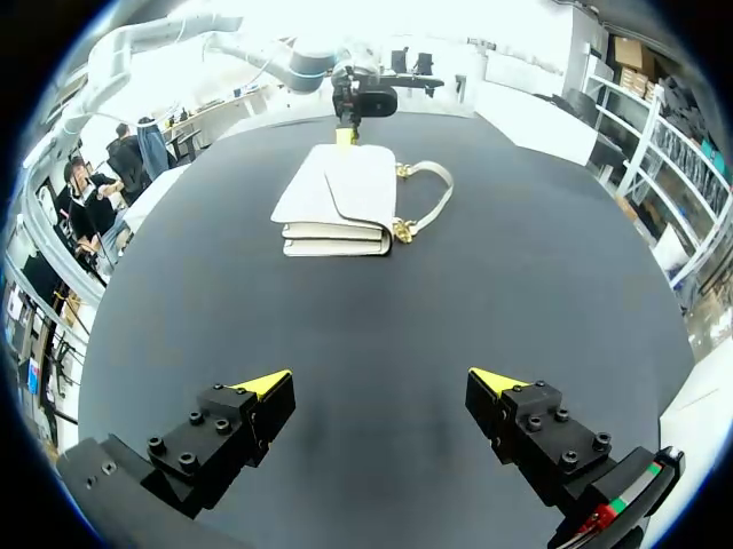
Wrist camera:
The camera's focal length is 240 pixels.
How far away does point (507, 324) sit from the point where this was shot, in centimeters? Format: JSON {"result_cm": 23}
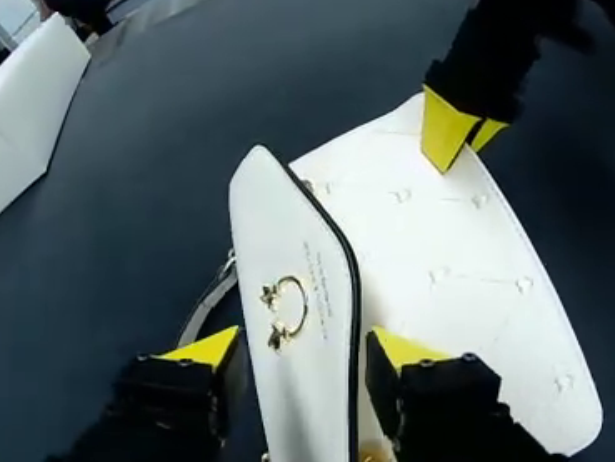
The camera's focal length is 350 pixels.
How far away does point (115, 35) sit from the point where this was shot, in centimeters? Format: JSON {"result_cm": 62}
